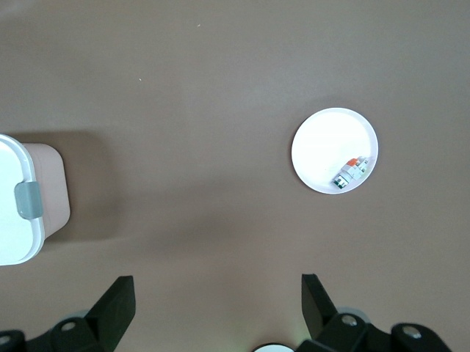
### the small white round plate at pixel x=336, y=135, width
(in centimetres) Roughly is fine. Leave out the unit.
19

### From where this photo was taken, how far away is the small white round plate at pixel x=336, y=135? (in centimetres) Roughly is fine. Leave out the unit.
61

